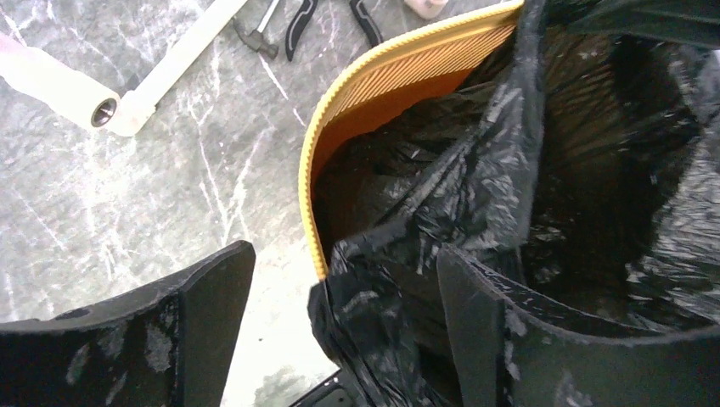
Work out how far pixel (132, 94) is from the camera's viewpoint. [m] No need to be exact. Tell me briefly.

Along the camera's viewing axis, pixel (132, 94) is 0.41 metres out.

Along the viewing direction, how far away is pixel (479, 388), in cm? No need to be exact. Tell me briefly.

Pixel (479, 388) lies at roughly 9 centimetres from the camera.

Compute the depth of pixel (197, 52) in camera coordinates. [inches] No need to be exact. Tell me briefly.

In camera coordinates, pixel (197, 52) has a depth of 17 inches.

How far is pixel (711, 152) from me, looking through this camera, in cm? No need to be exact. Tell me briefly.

The distance from the camera to pixel (711, 152) is 20 centimetres.

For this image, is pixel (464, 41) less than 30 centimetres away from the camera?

Yes

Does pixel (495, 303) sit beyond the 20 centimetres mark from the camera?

No

